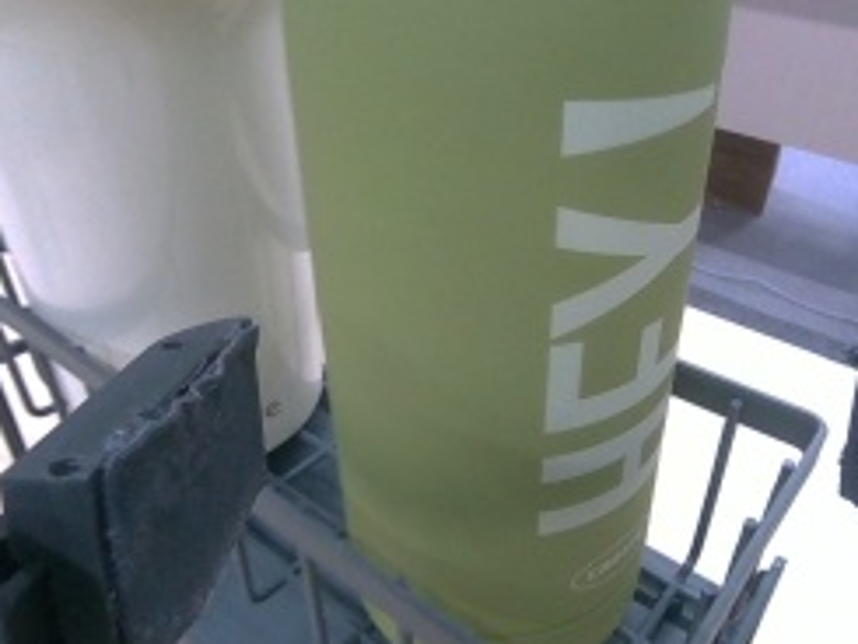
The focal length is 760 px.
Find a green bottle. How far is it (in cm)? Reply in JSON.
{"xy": [509, 8], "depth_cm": 9.1}
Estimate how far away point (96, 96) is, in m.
0.155
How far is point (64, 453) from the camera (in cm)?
6.5
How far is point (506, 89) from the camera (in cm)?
9.5
